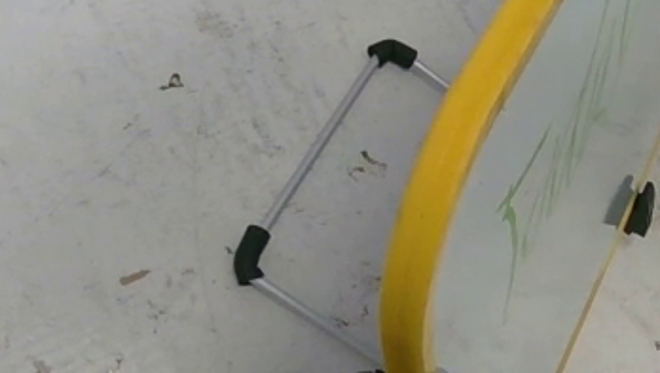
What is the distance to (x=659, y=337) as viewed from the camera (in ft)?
1.406

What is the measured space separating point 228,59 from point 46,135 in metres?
0.090

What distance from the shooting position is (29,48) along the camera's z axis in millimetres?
369

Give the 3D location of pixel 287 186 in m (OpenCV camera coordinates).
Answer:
(-0.018, 0.001, 0.384)

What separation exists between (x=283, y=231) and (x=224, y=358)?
0.065 metres

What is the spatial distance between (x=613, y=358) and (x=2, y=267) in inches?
11.46

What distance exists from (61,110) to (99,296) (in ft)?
0.264

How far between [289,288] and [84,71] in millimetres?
126

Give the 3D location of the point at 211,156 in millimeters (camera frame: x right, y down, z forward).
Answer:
(-50, -12, 378)

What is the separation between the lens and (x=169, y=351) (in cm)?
33.7

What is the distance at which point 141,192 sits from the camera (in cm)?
36.0

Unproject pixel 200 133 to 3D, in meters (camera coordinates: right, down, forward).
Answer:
(-0.055, -0.022, 0.380)

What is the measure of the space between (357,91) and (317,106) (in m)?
0.024

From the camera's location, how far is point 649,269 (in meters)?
0.445

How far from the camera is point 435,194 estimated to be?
0.077 m

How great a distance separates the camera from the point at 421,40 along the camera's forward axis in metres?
0.448

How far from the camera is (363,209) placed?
1.294ft

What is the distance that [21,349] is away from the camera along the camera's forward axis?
0.318m
